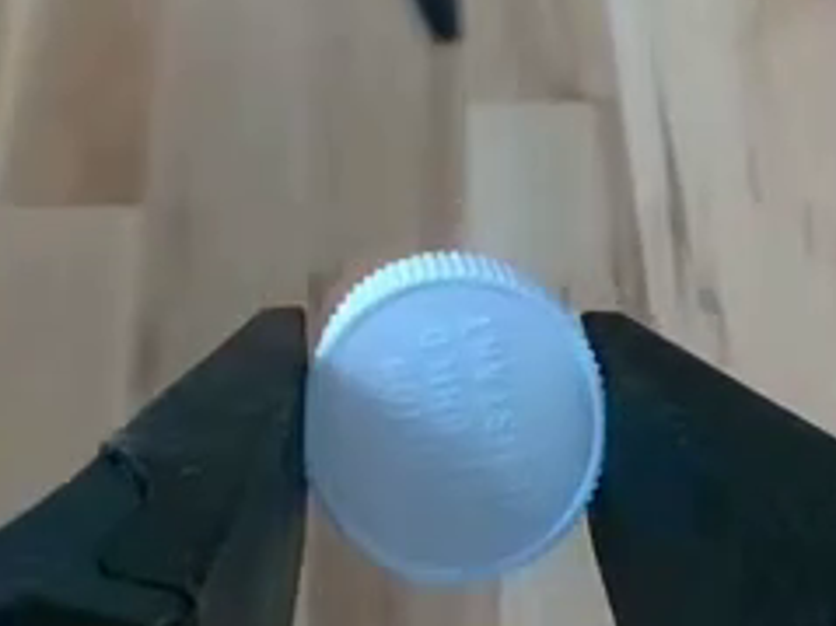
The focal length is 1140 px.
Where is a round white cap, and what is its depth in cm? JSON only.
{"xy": [456, 407], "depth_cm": 9.5}
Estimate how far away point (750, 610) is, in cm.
7.0
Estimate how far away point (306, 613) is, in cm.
25.5
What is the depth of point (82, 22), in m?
0.322
